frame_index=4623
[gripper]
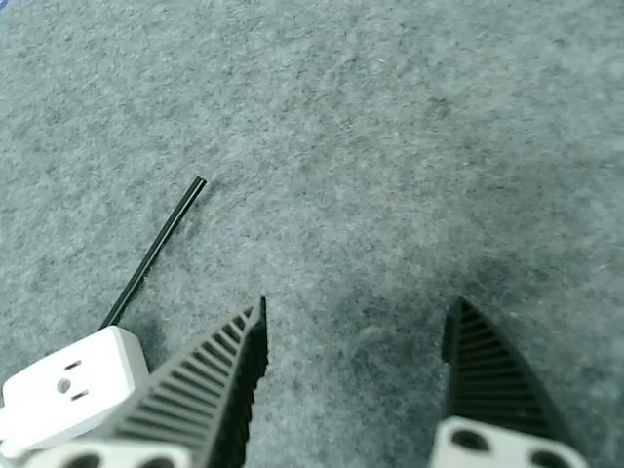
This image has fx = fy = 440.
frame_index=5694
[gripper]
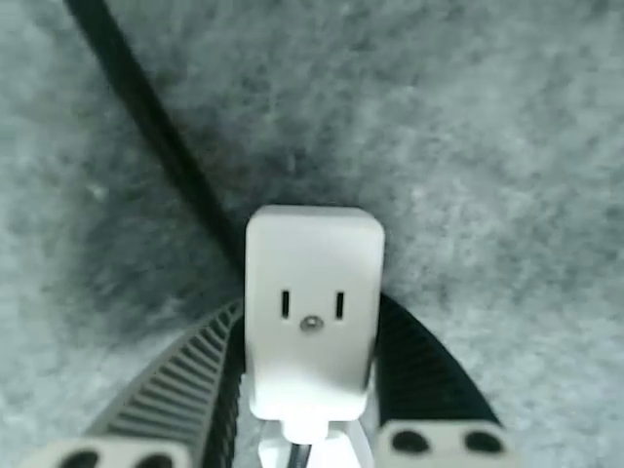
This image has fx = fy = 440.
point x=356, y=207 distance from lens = 12.7cm.
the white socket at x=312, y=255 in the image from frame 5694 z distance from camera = 10.3cm.
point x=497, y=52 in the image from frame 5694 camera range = 10.6cm.
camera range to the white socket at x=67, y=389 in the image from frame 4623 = 16.7cm.
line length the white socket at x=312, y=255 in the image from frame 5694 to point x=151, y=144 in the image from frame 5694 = 6.0cm.
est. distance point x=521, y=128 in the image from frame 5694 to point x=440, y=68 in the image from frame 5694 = 2.6cm.
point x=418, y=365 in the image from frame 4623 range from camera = 15.7cm.
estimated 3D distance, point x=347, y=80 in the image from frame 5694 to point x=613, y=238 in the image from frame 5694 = 8.4cm.
